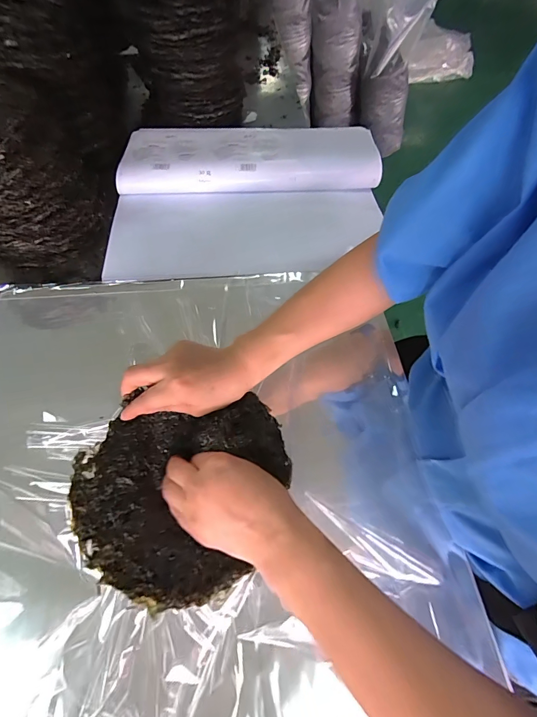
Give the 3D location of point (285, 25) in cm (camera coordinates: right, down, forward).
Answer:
(7.6, -144.5, 138.2)

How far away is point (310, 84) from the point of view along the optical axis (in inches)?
63.36

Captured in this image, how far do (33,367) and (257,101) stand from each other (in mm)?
834

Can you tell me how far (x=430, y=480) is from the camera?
38.6cm

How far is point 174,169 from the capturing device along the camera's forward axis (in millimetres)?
623

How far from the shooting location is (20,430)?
16.82 inches

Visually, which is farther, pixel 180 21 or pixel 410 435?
pixel 180 21

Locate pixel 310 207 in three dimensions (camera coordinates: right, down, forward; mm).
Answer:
(77, -288, 659)

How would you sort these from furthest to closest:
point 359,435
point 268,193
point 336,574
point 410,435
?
point 268,193 > point 359,435 > point 410,435 > point 336,574

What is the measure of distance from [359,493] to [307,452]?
0.301ft

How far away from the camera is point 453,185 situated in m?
0.267

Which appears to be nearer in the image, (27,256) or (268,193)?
(27,256)

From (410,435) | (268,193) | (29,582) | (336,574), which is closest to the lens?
(336,574)

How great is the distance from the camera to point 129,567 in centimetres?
32.6

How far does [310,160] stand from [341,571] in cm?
65.4

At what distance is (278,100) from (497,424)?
0.946 metres

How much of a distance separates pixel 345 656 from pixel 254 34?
5.077ft

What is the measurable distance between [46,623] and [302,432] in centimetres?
37.9

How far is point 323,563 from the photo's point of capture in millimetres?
295

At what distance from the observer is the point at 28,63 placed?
0.478 m

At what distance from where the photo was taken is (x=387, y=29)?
55.37 inches

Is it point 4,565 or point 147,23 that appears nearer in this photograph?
point 4,565

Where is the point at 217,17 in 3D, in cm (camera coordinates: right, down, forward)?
(-9.3, -63.2, 57.9)
